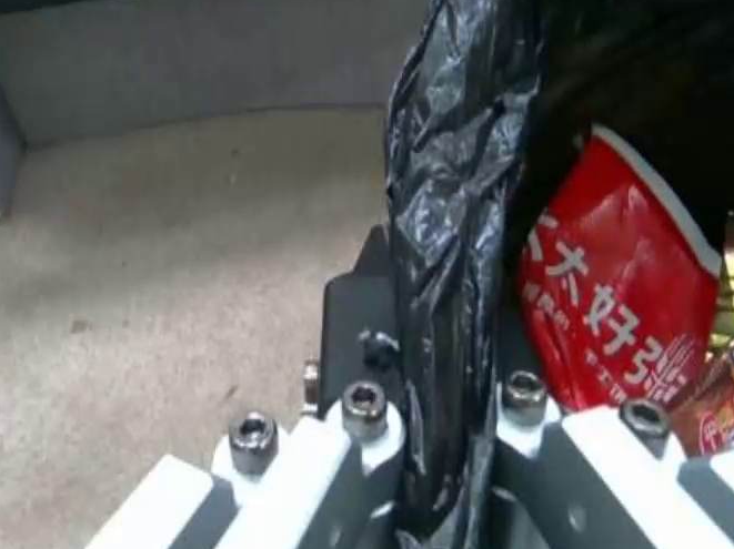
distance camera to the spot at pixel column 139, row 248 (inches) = 22.3
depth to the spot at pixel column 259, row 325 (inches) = 20.0
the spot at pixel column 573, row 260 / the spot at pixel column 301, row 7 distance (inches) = 20.4
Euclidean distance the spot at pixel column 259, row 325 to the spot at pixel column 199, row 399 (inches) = 3.1
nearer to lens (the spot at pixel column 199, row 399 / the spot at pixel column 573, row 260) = spot at pixel column 573, row 260
